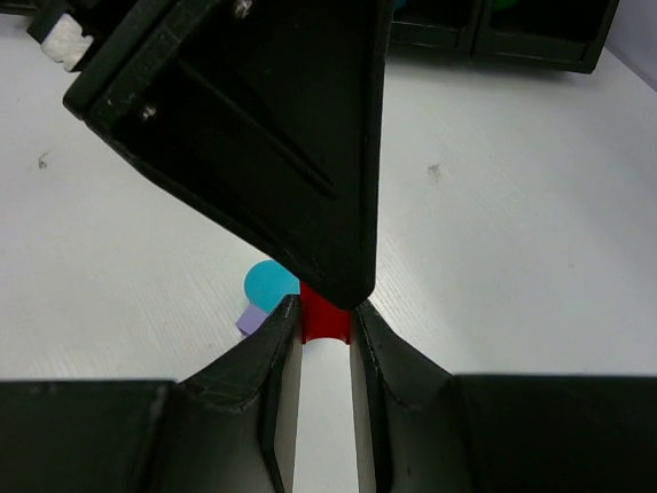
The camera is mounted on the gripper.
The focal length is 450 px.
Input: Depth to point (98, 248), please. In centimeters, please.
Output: Roughly 37.1 centimeters
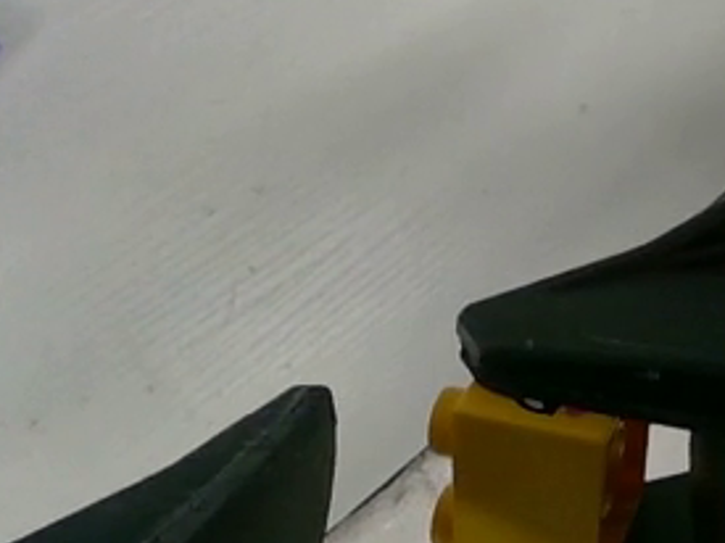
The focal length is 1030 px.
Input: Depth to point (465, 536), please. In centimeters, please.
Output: Roughly 13.0 centimeters
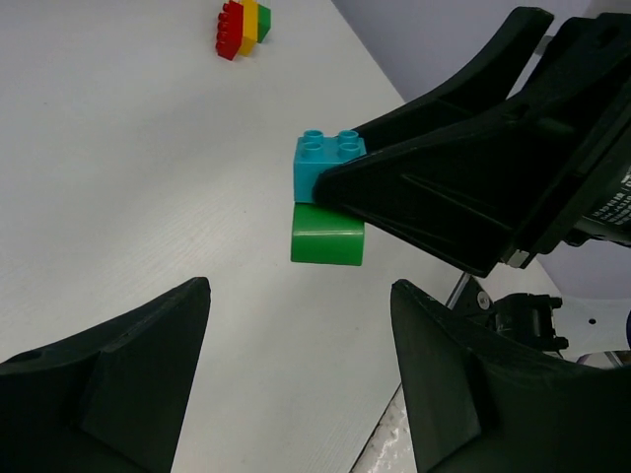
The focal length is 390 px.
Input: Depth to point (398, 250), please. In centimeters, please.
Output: Roughly 55.0 centimeters
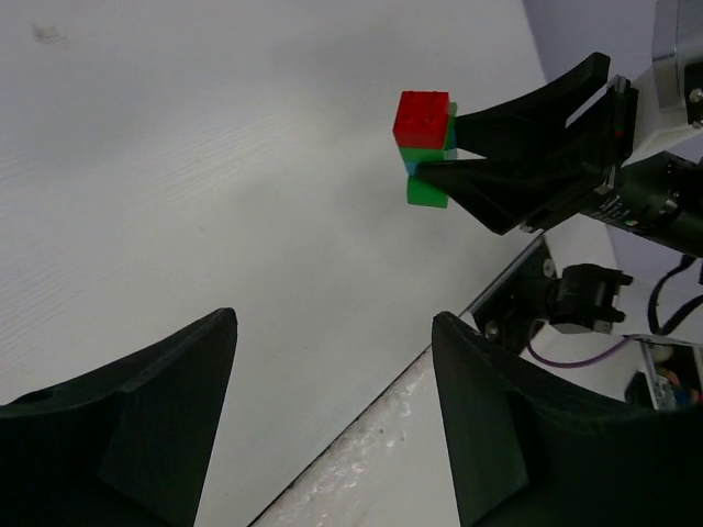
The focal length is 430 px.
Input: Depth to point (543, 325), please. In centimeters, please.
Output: Roughly 68.2 centimeters
